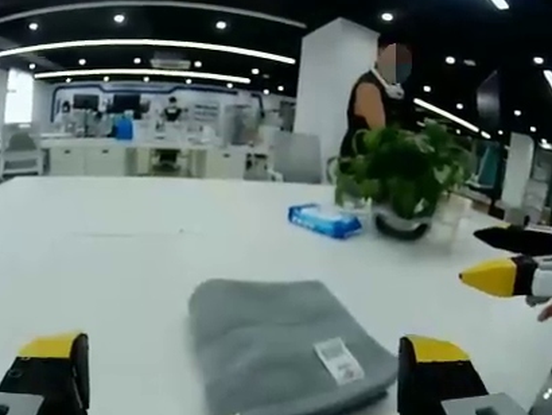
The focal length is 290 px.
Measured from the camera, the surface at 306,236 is 628mm away.
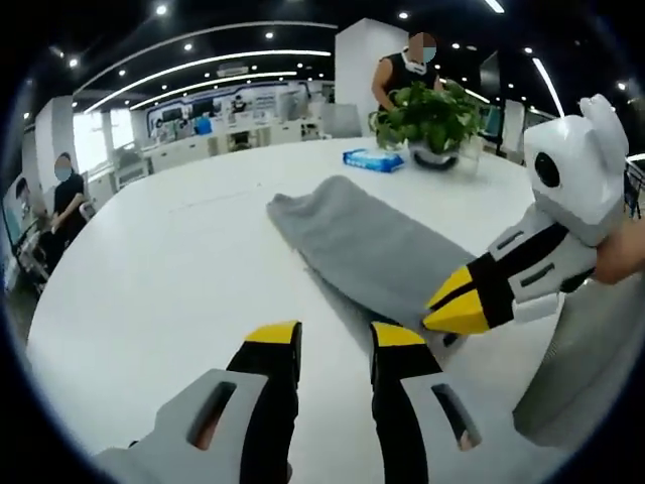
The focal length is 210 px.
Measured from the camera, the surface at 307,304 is 204mm away.
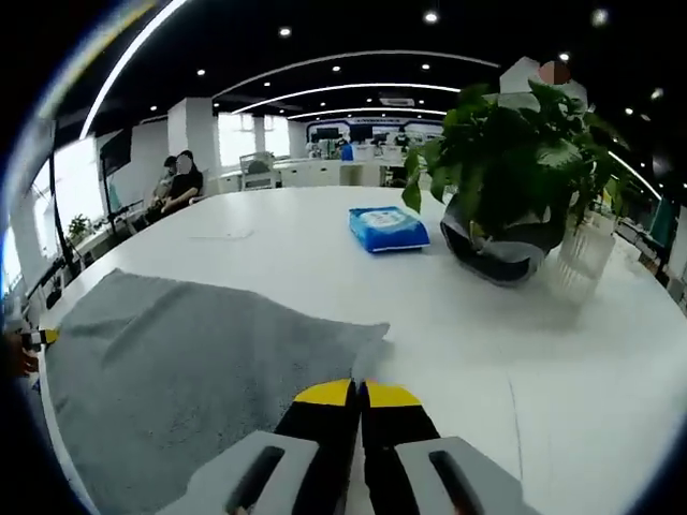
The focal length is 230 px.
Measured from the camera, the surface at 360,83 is 3581mm away.
